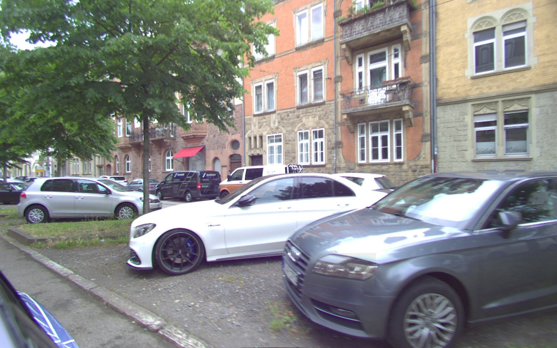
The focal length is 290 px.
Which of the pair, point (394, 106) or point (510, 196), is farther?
point (394, 106)

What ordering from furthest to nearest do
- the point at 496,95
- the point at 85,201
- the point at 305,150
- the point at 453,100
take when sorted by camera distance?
the point at 305,150 → the point at 453,100 → the point at 496,95 → the point at 85,201

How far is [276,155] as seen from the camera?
61.3 feet

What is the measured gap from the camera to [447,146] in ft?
42.0

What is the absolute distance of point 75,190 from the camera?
9095 mm

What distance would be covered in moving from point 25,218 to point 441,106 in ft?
52.9

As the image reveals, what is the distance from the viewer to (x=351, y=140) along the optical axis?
15.4m

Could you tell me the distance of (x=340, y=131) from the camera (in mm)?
15755

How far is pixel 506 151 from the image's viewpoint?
38.6ft

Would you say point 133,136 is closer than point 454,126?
No

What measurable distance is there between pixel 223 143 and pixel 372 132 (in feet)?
36.9

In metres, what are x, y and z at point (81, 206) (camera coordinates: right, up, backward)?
(-5.99, -1.01, -8.98)

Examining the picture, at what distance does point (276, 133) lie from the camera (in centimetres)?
1865

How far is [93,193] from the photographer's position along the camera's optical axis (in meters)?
10.3

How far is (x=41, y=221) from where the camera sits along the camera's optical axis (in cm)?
881

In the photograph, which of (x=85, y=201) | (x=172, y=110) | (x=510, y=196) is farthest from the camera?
(x=85, y=201)

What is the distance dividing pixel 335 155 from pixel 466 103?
20.8ft

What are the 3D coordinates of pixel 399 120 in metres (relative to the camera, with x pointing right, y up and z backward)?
(6.01, 2.46, -13.87)

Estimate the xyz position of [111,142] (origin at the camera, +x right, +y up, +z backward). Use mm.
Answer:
(-6980, 1272, -12395)

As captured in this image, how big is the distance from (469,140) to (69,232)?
14.6m

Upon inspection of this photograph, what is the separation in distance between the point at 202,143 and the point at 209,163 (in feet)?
5.84

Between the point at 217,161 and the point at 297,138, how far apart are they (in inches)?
309

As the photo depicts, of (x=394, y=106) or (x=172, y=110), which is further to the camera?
(x=394, y=106)
